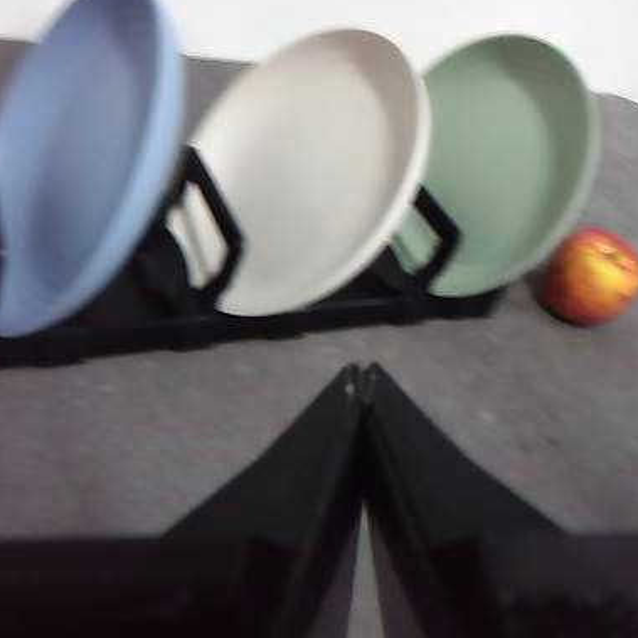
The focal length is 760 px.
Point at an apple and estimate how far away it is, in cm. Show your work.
Location: (593, 276)
Edge pixels: (561, 317), (622, 240)
Apparent size = √((622 - 561)² + (317 - 240)²) = 98 px
Real size ≈ 7.7 cm
Depth = focal length · real size / apparent size = 760 · 7.7 / 98 = 59.7 cm
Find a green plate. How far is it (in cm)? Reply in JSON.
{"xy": [514, 115], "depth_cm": 55.6}
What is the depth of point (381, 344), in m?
0.52
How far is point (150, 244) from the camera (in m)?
0.49
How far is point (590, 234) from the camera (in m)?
0.61
